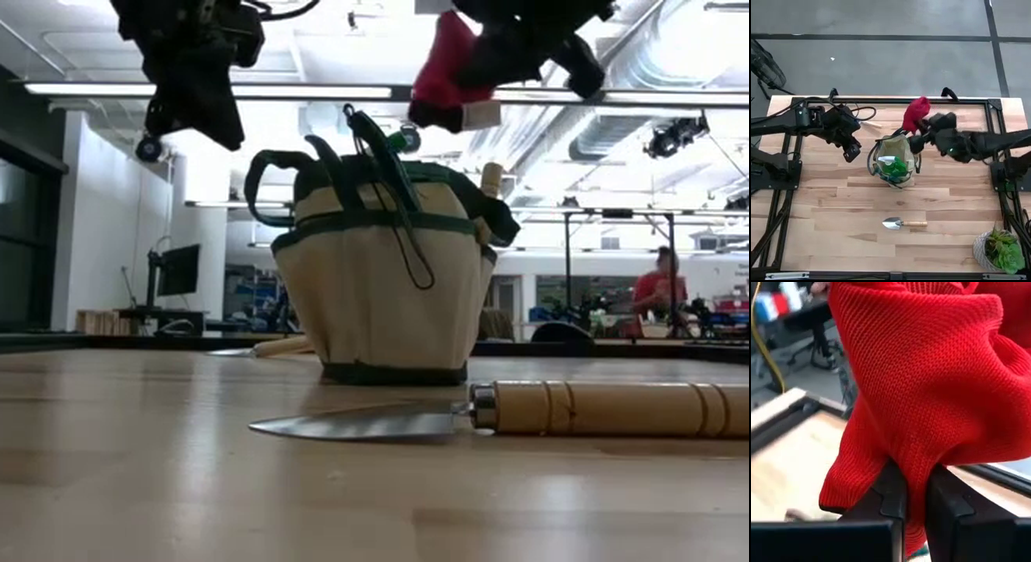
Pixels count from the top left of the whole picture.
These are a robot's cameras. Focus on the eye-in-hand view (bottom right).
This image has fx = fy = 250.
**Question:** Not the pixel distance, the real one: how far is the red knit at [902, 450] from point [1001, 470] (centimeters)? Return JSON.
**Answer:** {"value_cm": 38.7}

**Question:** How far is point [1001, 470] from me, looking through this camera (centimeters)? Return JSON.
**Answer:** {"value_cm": 42.3}

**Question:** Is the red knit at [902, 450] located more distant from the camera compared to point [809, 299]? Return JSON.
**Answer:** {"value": false}

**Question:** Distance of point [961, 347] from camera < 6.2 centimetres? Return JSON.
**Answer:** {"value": false}

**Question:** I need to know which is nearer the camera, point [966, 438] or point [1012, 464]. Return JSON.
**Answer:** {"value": "point [966, 438]"}

